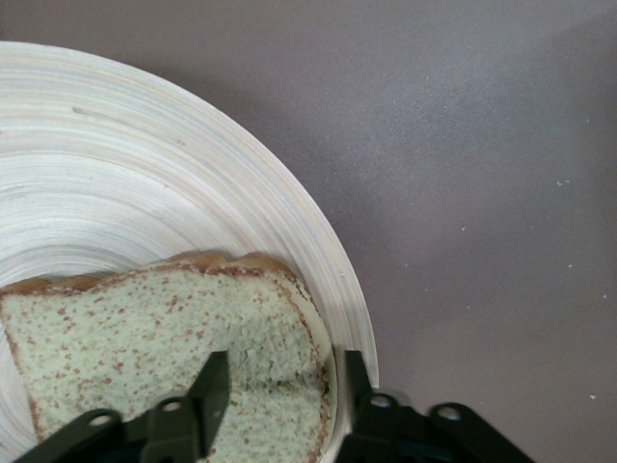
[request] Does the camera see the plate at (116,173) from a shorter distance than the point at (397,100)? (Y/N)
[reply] Y
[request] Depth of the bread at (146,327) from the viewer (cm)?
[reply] 16.3 cm
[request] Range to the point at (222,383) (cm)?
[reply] 14.7 cm
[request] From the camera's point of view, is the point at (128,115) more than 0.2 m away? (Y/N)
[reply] N
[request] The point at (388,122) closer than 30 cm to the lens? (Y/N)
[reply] Y
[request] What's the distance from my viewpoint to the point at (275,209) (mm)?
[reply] 159 mm
